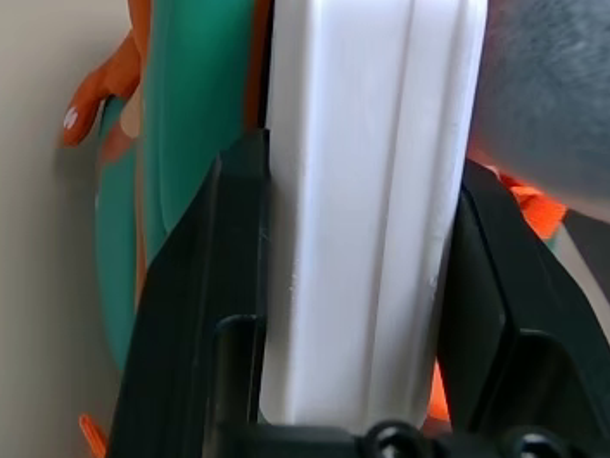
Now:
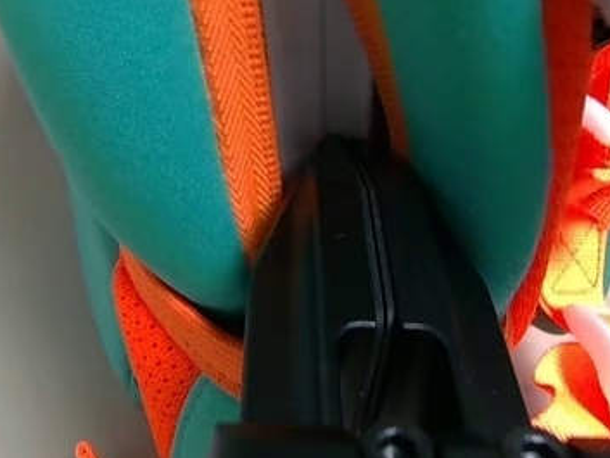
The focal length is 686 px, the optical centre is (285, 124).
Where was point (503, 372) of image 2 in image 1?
on the gripper
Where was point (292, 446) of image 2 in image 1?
on the gripper
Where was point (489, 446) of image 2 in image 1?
on the gripper
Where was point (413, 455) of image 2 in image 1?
on the gripper
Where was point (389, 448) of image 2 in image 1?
on the gripper
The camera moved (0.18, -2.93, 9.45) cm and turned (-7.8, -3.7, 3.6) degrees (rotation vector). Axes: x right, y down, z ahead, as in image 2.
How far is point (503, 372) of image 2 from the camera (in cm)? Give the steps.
Match in image 1: it moves with the camera, so can't triangulate
Depth by eye ≈ 7.8 cm
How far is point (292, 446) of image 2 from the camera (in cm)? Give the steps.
Match in image 1: it moves with the camera, so can't triangulate
Depth by eye ≈ 6.0 cm
